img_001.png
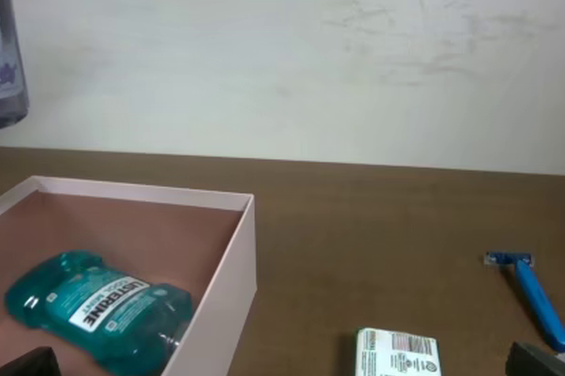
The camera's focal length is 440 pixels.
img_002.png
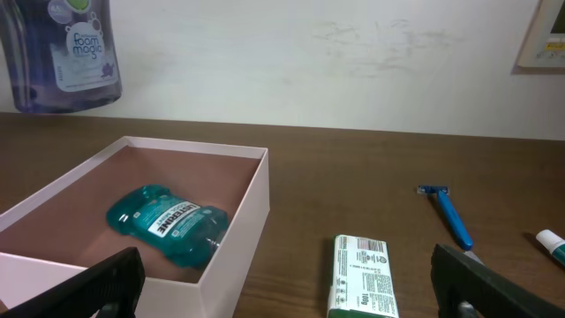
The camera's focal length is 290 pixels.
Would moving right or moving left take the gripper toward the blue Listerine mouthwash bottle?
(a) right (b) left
b
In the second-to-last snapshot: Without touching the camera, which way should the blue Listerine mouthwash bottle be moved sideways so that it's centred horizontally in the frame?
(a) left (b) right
b
